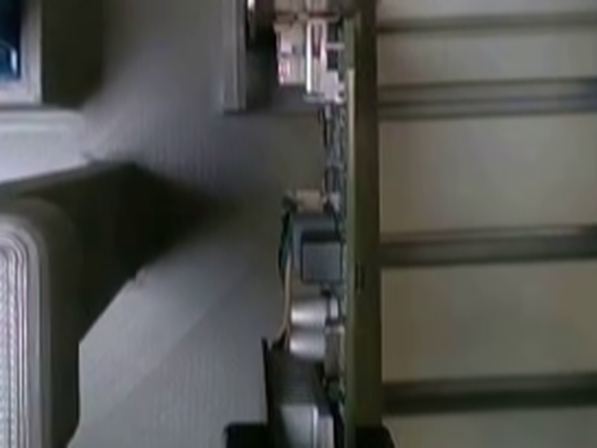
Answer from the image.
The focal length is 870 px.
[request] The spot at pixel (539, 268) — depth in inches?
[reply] ~9.5 in
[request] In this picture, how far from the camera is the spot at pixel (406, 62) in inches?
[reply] ~9.2 in
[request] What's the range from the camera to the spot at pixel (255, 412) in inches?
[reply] ~9.1 in
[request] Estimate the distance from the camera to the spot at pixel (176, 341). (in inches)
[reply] ~9.0 in
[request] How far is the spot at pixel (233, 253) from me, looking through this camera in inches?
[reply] ~8.9 in
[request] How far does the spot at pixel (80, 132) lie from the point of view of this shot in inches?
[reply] ~8.7 in
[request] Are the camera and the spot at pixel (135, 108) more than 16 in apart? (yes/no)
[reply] no
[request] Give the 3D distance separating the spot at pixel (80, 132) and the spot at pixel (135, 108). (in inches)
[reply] ~0.6 in
